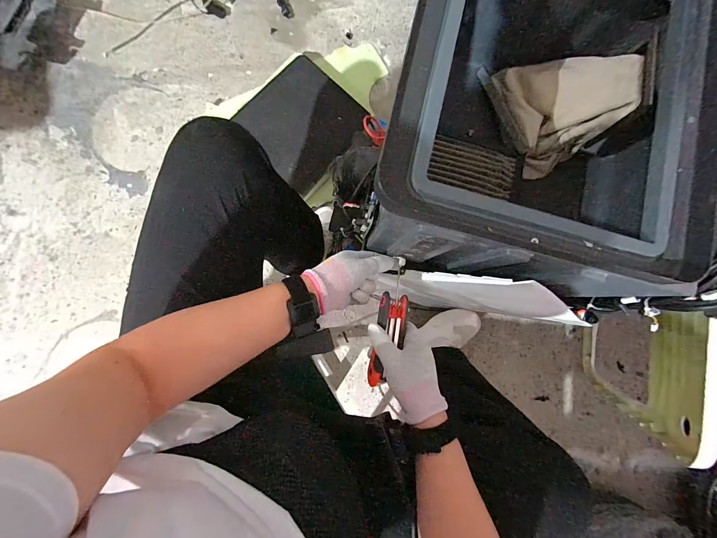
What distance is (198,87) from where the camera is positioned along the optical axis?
0.898m

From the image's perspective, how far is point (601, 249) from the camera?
0.311 metres

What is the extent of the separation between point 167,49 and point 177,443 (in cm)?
108.6

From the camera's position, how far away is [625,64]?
1.349 feet

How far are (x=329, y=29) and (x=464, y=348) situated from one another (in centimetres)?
107.2

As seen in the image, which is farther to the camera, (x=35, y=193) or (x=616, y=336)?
(x=616, y=336)

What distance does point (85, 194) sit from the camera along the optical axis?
83.4 centimetres

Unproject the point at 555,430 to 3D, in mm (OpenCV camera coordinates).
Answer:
(584, 478, 897)

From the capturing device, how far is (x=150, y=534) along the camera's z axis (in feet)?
0.536

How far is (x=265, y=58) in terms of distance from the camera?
36.68 inches

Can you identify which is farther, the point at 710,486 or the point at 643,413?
the point at 710,486

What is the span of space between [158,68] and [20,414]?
1.041 meters

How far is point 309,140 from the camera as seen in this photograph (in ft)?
2.815

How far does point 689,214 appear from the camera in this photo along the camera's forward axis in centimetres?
31.9

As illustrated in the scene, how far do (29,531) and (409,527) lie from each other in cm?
37.0

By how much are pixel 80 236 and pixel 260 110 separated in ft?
1.954

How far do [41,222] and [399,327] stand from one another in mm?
1019

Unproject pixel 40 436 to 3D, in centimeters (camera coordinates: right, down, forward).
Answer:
(-21.4, 11.3, 20.4)

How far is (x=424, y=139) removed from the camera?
29.8 cm

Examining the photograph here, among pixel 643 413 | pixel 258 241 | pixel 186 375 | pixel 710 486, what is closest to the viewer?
pixel 186 375

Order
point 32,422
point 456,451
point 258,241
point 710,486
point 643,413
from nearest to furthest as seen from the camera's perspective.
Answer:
point 32,422 < point 456,451 < point 258,241 < point 643,413 < point 710,486

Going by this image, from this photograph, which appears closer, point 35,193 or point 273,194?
point 273,194

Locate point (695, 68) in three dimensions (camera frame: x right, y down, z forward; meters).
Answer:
(0.373, -0.221, 0.334)
